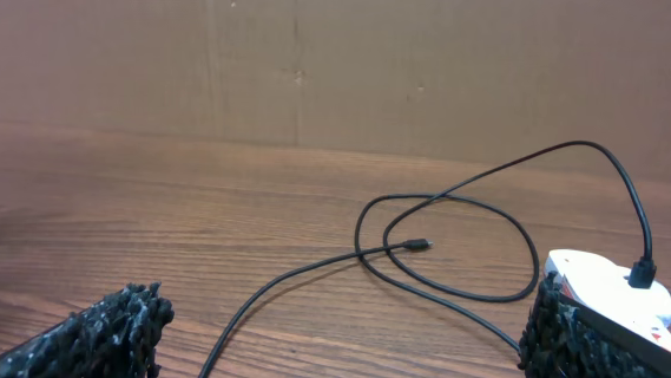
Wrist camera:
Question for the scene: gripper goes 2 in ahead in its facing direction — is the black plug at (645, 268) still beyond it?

yes

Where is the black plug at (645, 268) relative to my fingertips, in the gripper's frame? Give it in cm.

21.5 cm right; 11.0 cm down; 14.8 cm forward

